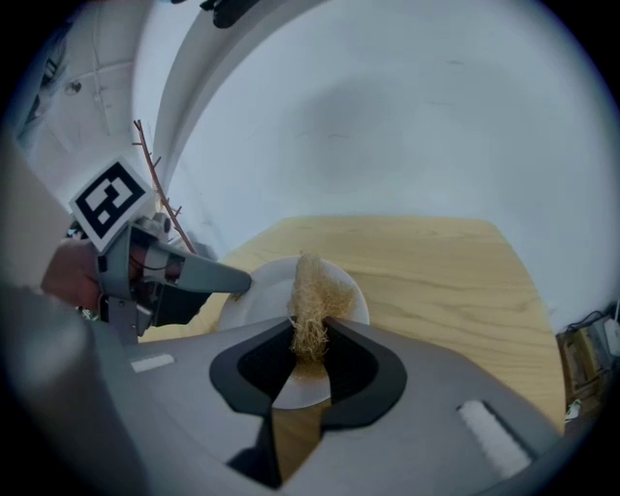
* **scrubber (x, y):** (312, 292)
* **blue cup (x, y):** not in this picture
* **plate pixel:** (266, 292)
